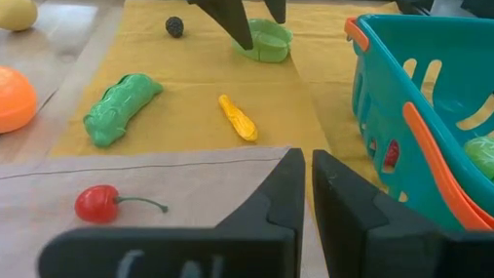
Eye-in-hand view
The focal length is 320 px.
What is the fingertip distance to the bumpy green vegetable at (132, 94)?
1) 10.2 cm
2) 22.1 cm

2

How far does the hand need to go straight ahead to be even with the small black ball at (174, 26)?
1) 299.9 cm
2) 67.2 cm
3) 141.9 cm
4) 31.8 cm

4

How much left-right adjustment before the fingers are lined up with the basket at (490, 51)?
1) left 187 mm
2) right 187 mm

2

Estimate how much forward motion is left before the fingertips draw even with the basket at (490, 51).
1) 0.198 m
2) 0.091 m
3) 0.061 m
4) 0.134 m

1

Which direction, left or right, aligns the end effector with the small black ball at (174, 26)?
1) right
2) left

2

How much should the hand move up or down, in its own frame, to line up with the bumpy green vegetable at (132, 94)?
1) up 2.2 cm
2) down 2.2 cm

2

